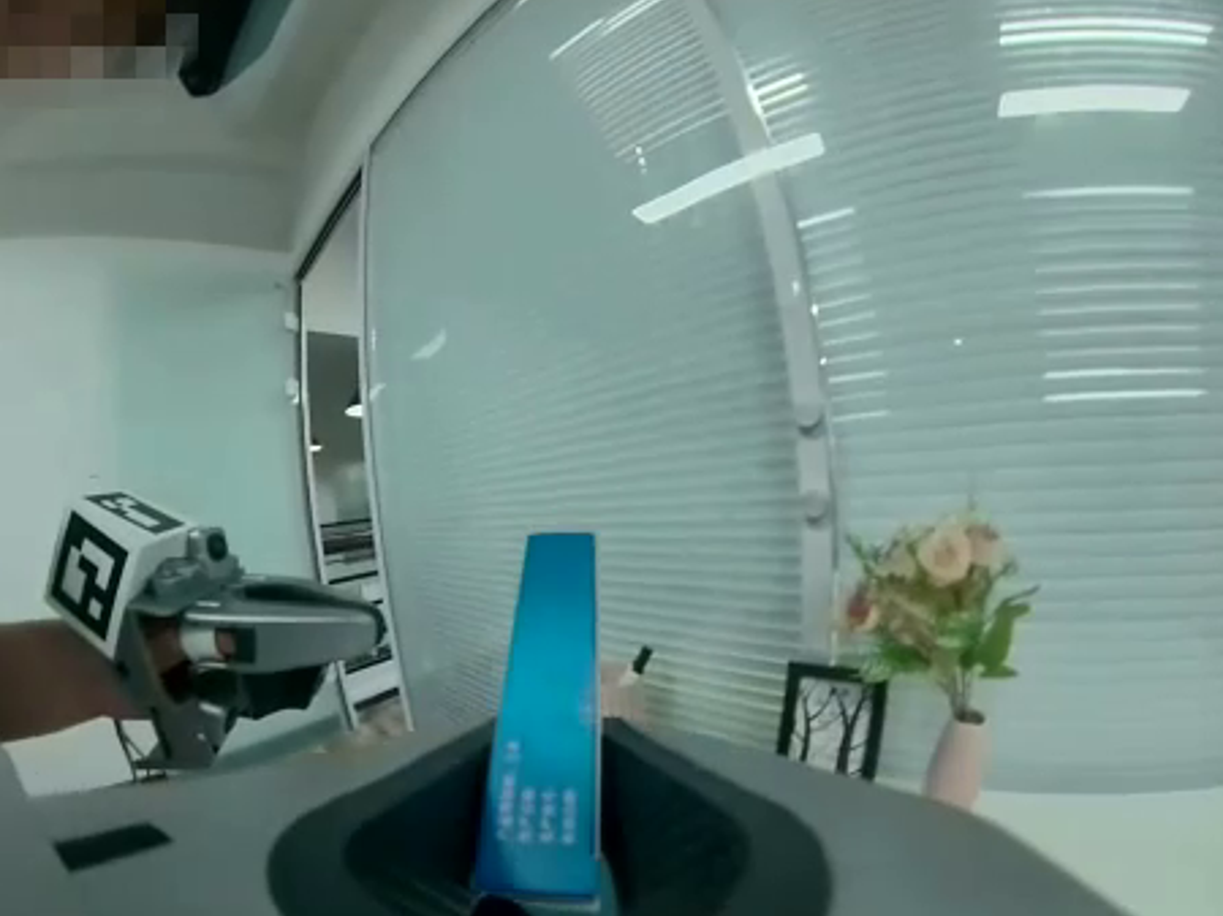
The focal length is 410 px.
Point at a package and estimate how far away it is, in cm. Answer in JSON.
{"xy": [547, 727], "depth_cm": 9.0}
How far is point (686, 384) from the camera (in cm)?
50.3
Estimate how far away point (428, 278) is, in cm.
83.8
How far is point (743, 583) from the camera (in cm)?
48.7
